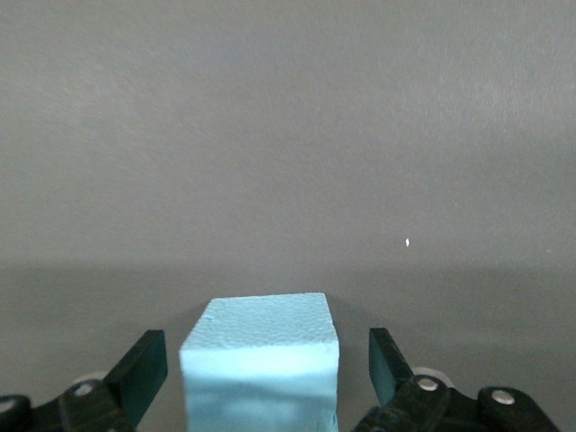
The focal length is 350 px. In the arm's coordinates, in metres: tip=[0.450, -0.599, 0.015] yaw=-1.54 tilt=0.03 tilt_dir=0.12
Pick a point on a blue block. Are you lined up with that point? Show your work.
Blue block: pixel (261, 361)
Where the gripper would land: (268, 351)
Offset right in the image ≈ 0.000 m
Offset up in the image ≈ 0.014 m, after correcting for the viewing angle (in raw pixels, the point is below the landing spot)
Image right, in the arm's axes = (cos(yaw), sin(yaw)) = (cos(-1.54), sin(-1.54)) = (0.031, -1.000)
Image up, in the arm's axes = (-sin(yaw), cos(yaw)) = (1.000, 0.031)
Move = offset right × image right + offset up × image up = 0.000 × (0.031, -1.000) + 0.014 × (1.000, 0.031) = (0.014, 0.000) m
New position = tip + move = (0.450, -0.599) + (0.014, 0.000) = (0.464, -0.599) m
Length of the move = √(0.014² + 0.000²) = 0.014 m
Lined up (within 0.02 m)? 0.014 < 0.02, so yes
